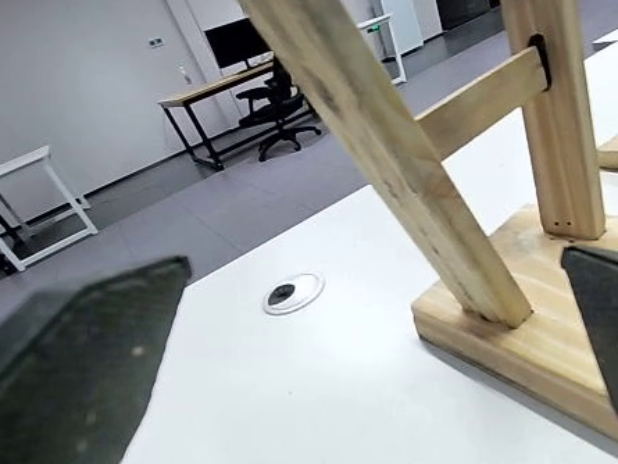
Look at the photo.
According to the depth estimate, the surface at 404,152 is 18cm from the camera.
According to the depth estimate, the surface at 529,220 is 31cm from the camera.
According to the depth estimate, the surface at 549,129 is 24cm from the camera.
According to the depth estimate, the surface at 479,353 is 24cm from the camera.
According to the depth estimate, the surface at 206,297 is 45cm from the camera.
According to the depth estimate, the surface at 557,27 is 21cm from the camera.
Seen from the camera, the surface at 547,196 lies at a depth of 27cm.
